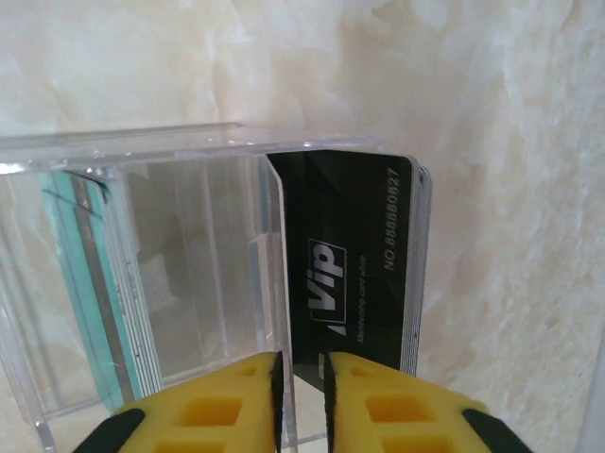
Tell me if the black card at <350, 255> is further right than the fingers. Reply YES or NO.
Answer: YES
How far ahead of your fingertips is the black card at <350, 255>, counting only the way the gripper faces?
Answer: 22 millimeters
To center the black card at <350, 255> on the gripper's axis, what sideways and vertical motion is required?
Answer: 13 millimeters right, 21 millimeters up
